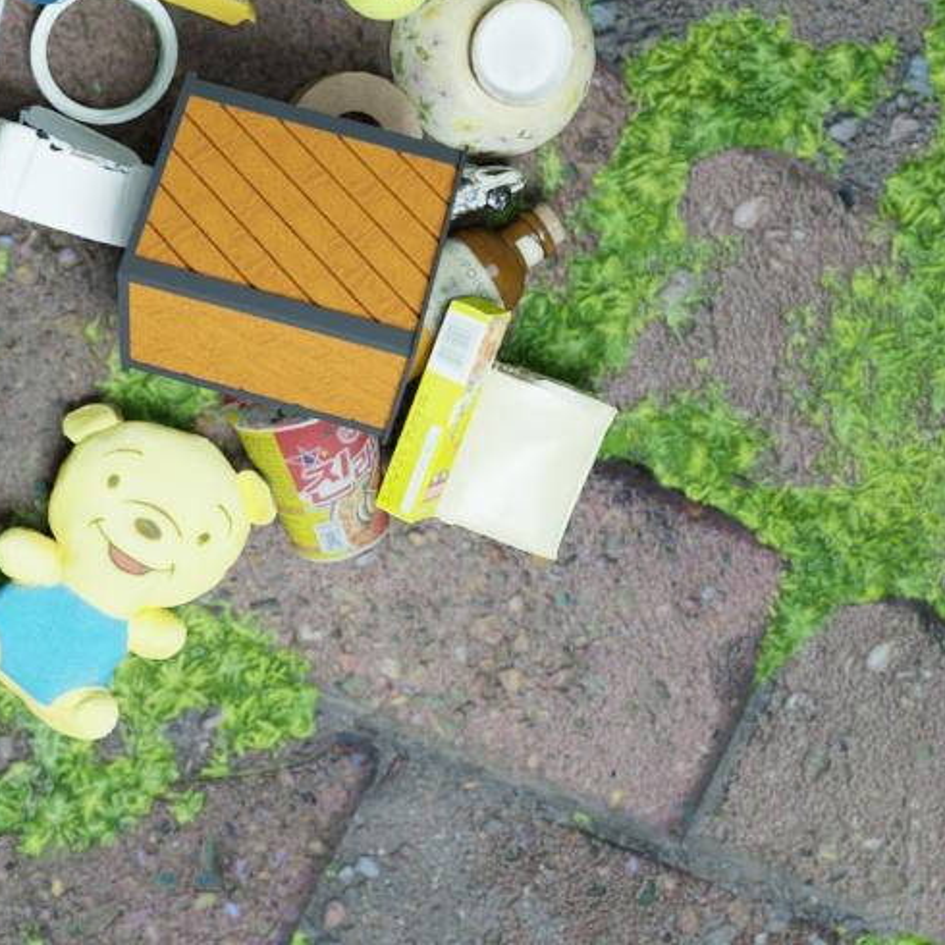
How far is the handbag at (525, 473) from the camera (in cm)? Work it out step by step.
Edge pixels: (555, 380), (493, 540)
True size ~ 11.7 cm
Apparent size = sqrt((555 - 493)**2 + (540 - 380)**2) = 172 px
Focal length ~ 1770 px
Distance from the camera = focal length * true size / apparent size = 1770 * 11.7 / 172 = 120.4 cm
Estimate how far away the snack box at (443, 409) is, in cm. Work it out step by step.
Edge pixels: (484, 299), (400, 520)
True size ~ 15.3 cm
Apparent size = sqrt((484 - 400)**2 + (520 - 299)**2) = 236 px
Distance from the camera = focal length * true size / apparent size = 1770 * 15.3 / 236 = 114.8 cm
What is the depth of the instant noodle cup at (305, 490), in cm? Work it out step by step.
Edge pixels: (261, 404), (342, 560)
True size ~ 11.7 cm
Apparent size = sqrt((342 - 261)**2 + (560 - 404)**2) = 176 px
Distance from the camera = focal length * true size / apparent size = 1770 * 11.7 / 176 = 117.7 cm
